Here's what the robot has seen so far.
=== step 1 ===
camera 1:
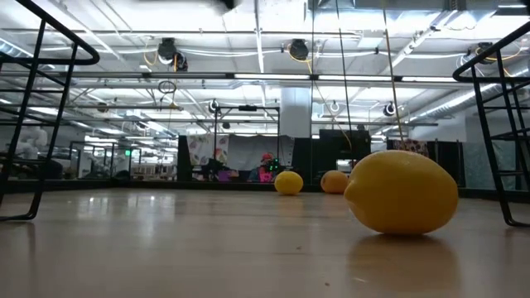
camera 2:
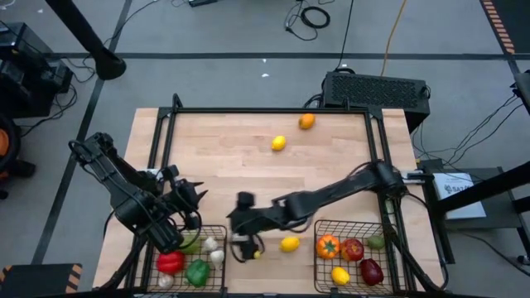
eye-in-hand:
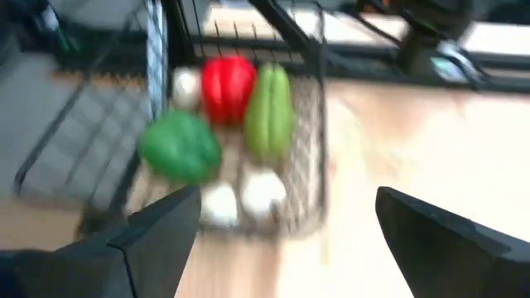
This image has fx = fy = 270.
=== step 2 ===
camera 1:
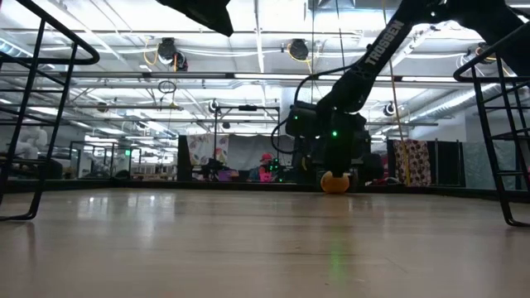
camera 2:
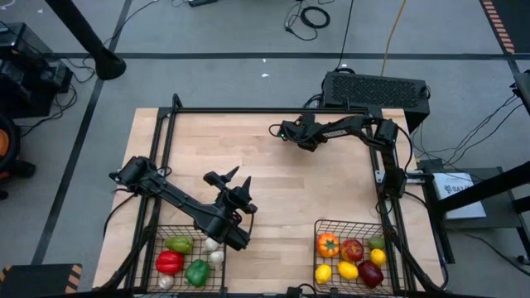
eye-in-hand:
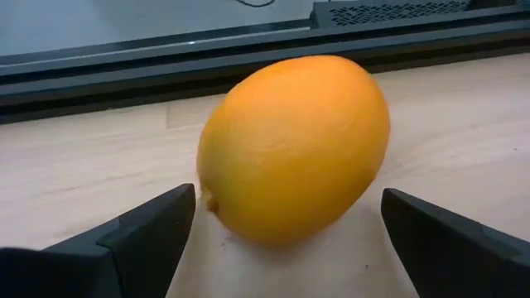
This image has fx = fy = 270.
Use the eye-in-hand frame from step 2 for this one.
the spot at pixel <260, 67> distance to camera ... 14.0 centimeters
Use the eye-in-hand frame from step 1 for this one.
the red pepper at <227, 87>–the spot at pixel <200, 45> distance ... 15.5 centimeters
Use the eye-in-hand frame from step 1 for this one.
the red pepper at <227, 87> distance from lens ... 31.2 centimeters
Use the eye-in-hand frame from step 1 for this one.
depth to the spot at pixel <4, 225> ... 29.0 centimeters
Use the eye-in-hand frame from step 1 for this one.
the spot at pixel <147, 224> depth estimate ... 7.0 centimeters
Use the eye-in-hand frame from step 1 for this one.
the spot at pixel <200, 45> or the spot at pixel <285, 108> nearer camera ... The spot at pixel <285, 108>
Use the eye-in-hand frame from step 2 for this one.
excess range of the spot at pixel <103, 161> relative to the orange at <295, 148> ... 5.4 centimeters
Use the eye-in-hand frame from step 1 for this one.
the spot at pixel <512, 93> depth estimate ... 39.1 centimeters
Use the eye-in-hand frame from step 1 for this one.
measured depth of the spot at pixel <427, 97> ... 38.9 centimeters
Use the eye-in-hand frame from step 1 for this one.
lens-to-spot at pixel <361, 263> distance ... 26.4 centimeters
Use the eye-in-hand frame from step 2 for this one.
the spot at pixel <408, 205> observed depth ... 9.0 centimeters
